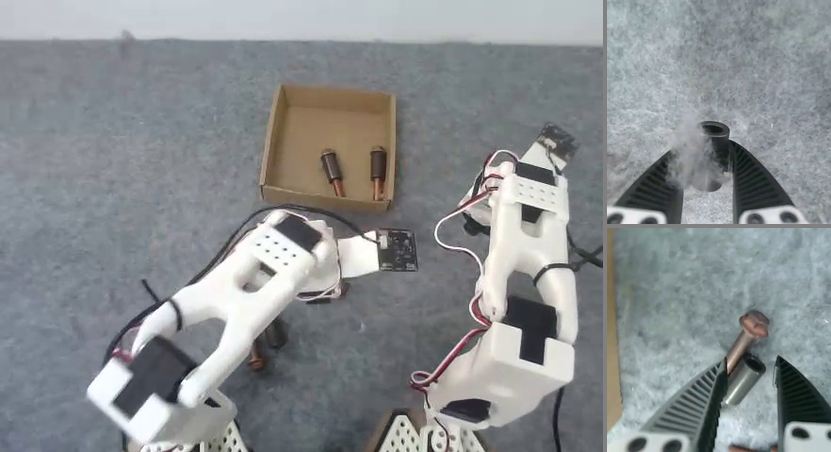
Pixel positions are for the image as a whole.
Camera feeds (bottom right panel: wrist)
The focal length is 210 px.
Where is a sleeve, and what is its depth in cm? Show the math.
Location: (743, 381)
Edge pixels: (725, 404), (757, 358)
Size in pixels = sqrt((757 - 725)^2 + (404 - 358)^2) = 56 px
Real size: about 3.8 cm
Distance from the camera = focal length * real size / size in pixels = 210 * 3.8 / 56 = 14.2 cm
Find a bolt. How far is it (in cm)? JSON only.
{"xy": [748, 334], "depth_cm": 12.9}
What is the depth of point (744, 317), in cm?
12.6
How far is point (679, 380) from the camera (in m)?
0.155
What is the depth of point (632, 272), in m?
0.127
